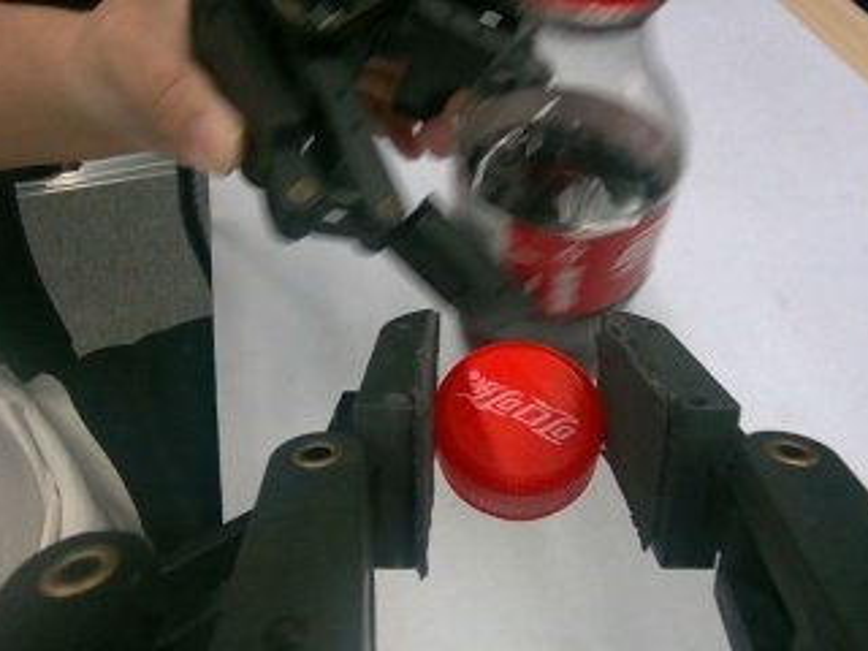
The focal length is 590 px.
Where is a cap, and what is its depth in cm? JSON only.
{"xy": [519, 427], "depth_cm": 9.2}
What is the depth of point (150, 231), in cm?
119.8
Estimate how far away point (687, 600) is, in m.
0.249
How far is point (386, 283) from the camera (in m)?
0.341
